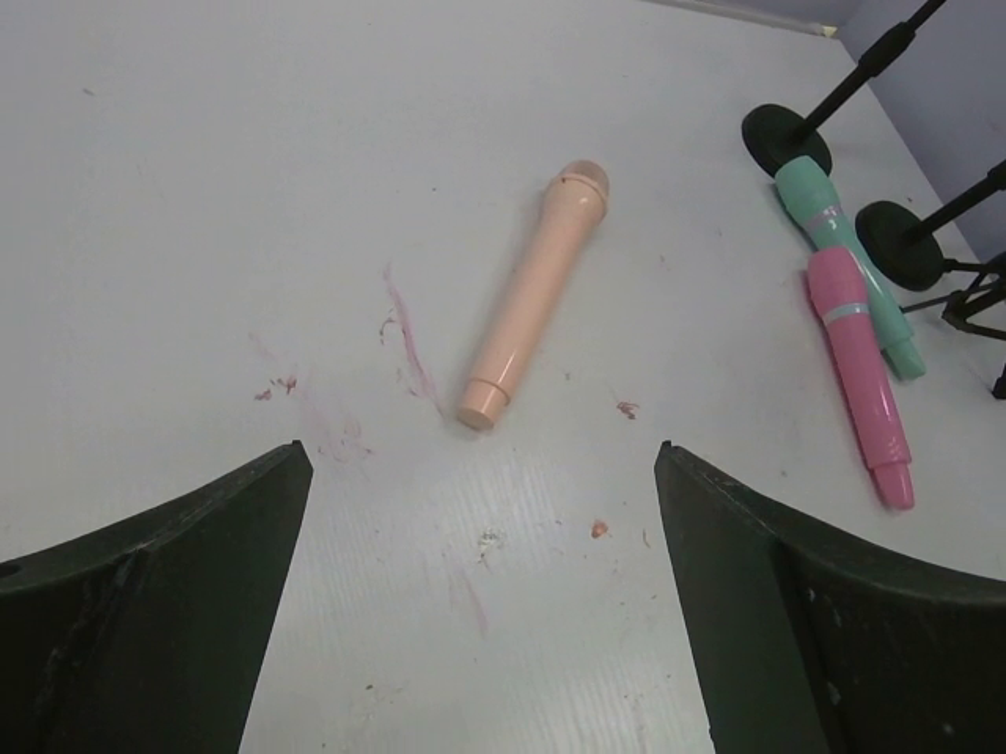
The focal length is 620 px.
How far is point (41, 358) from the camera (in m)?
0.317
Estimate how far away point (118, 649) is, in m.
0.079
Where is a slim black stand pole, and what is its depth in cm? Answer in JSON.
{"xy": [777, 134], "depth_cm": 64.5}
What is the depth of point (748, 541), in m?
0.094
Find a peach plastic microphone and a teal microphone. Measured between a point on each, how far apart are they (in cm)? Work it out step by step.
Peach plastic microphone: at (574, 208), depth ≈ 44.9 cm
Teal microphone: at (808, 195), depth ≈ 58.5 cm
Offset in the image plane ≈ 24.5 cm
Depth offset = 58.5 − 44.9 = 13.6 cm
Straight-line distance = √(offset in the image plane² + depth offset²) = √(24.5² + 13.6²) = 28.0 cm
